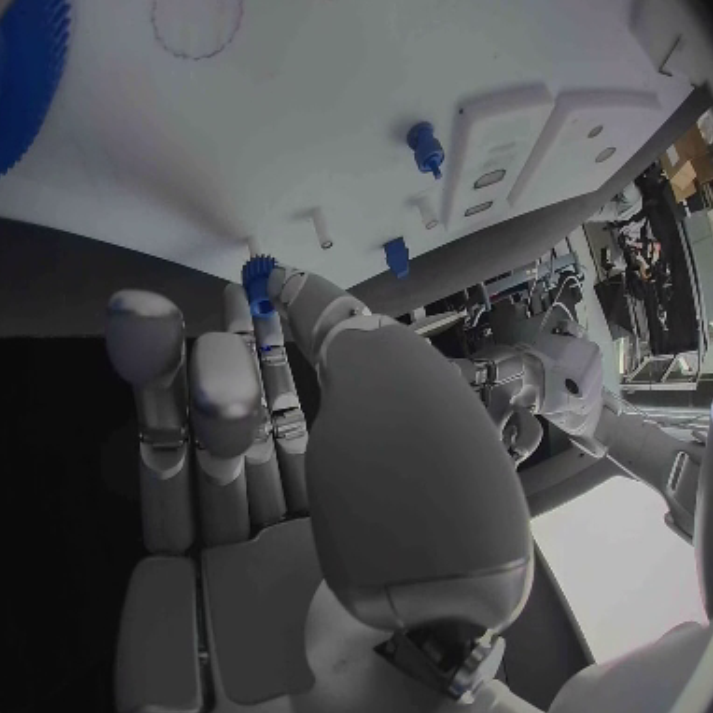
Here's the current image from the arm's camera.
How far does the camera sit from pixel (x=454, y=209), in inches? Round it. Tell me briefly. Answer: Looking through the camera, pixel (x=454, y=209) is about 7 inches away.
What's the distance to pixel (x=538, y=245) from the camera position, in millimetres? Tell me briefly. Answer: The distance between the lens and pixel (x=538, y=245) is 409 millimetres.
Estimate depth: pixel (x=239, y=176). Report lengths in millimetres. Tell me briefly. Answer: The distance from the camera to pixel (x=239, y=176) is 87 millimetres.
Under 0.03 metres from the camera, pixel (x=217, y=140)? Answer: no
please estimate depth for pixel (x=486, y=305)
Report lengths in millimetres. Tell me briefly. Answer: Pixel (x=486, y=305) sits 1249 millimetres from the camera.
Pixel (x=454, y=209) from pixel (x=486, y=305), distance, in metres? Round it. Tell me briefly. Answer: Measured in 3D, the distance from pixel (x=454, y=209) to pixel (x=486, y=305) is 1.25 metres.
